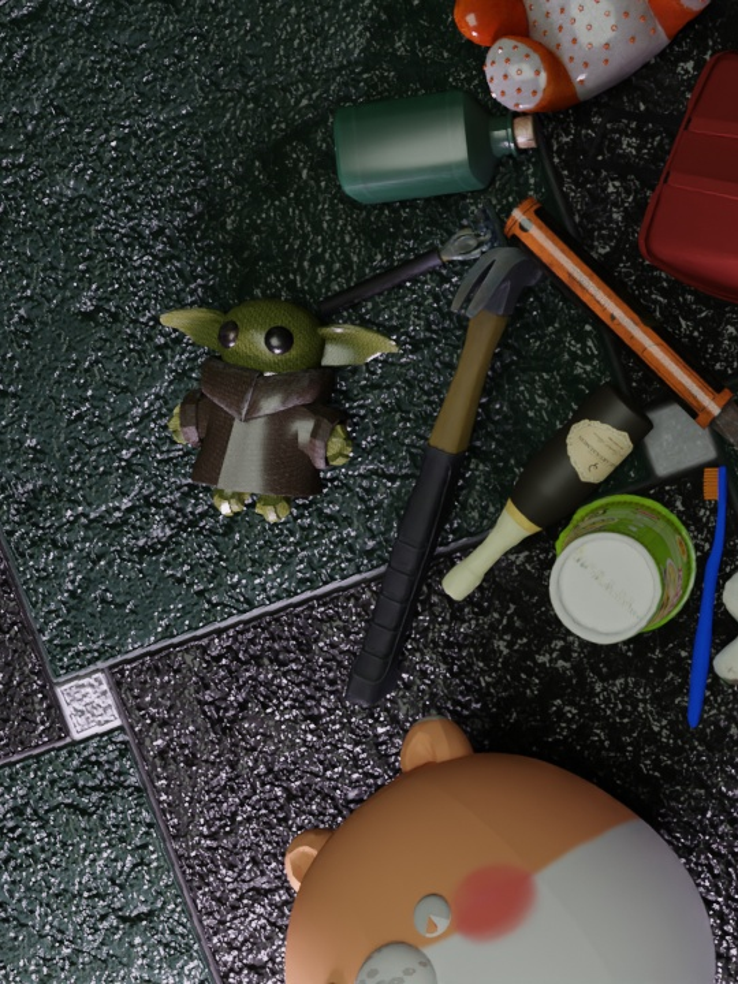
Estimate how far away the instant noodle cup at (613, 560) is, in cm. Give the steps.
Edges: (619, 494), (618, 643)
Real size ≈ 9.8 cm
Apparent size = √((619 − 618)² + (643 − 494)²) = 149 px
Focal length ≈ 1250 px
Distance from the camera = focal length × real size / apparent size = 1250 × 9.8 / 149 = 82.2 cm
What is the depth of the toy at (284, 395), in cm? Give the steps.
Edges: (193, 479), (397, 347)
Real size ≈ 17.0 cm
Apparent size = √((397 − 193)² + (479 − 347)²) = 243 px
Distance from the camera = focal length × real size / apparent size = 1250 × 17.0 / 243 = 87.4 cm
